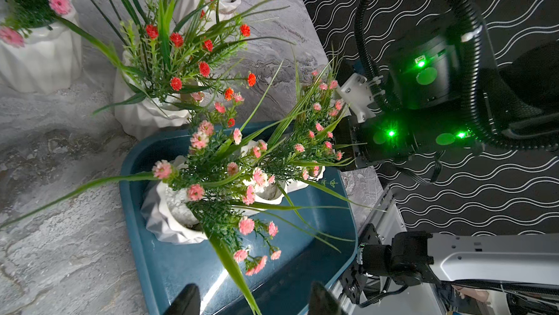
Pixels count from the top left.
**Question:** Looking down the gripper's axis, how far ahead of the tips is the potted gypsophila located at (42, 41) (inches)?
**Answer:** 6 inches

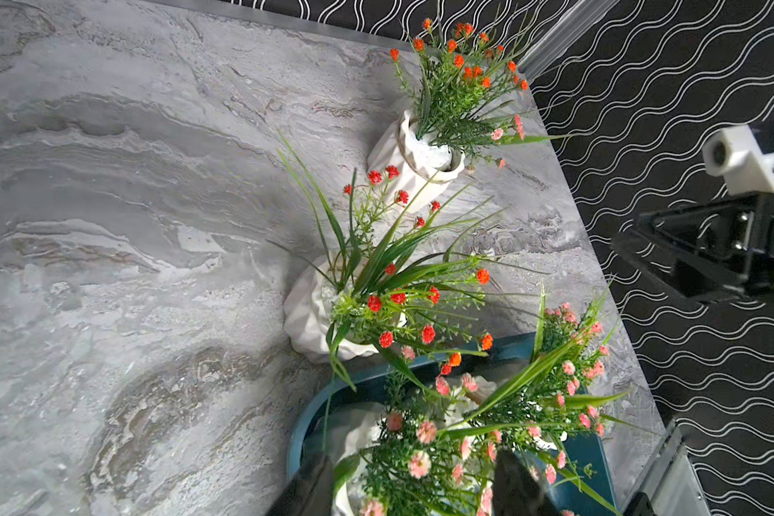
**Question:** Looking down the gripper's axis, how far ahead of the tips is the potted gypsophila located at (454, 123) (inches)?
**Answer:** 12 inches

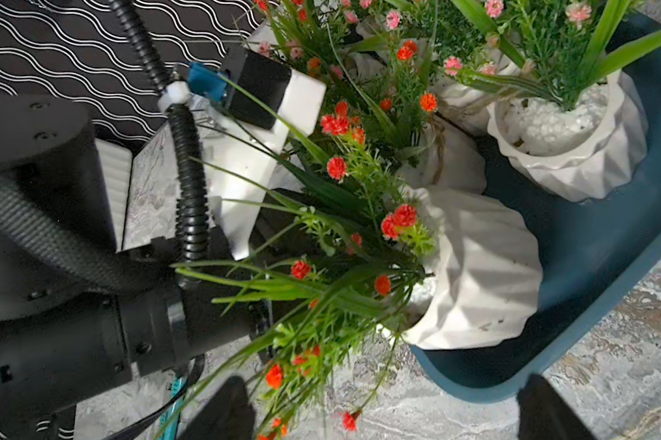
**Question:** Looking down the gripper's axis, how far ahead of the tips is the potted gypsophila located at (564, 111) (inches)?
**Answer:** 8 inches

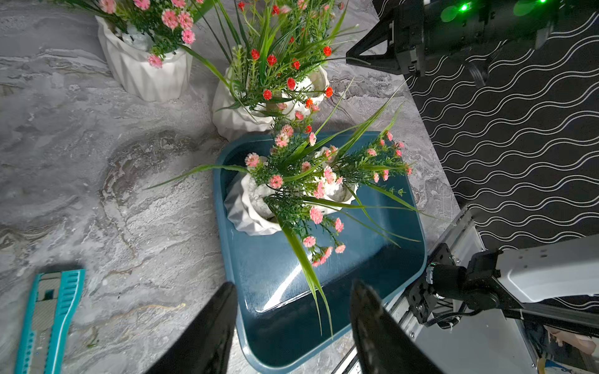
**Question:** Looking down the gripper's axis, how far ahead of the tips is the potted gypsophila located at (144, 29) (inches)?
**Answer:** 6 inches

